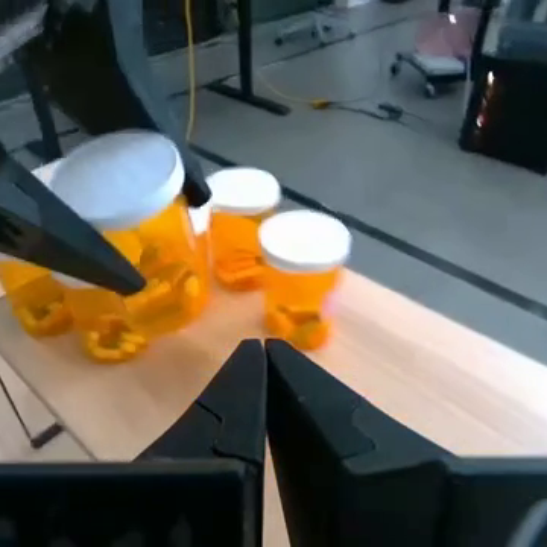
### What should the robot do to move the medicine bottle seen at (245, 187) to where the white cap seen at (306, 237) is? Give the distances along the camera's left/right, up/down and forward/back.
2.9 centimetres to the right, 3.3 centimetres down and 4.1 centimetres back

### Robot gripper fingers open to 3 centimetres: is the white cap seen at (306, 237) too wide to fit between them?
yes

